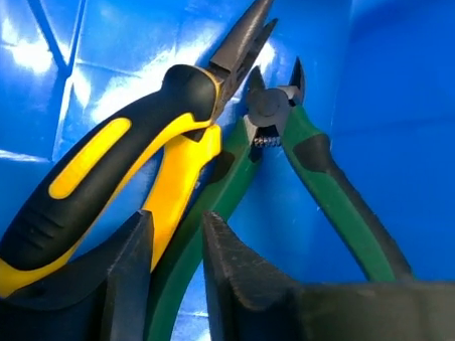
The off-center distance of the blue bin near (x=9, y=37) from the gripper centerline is 7 centimeters left.
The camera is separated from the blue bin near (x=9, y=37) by 16 centimeters.
